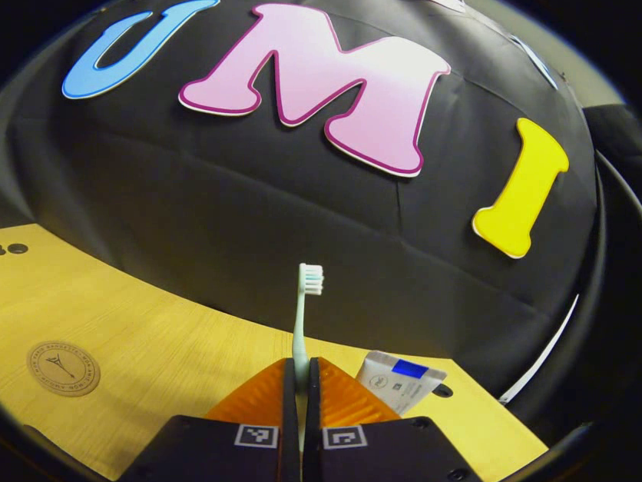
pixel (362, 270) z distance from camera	364 millimeters
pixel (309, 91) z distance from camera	277 millimeters
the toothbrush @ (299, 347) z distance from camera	135 millimeters
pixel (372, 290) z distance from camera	377 millimeters
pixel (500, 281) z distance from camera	414 millimeters
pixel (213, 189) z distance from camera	305 millimeters
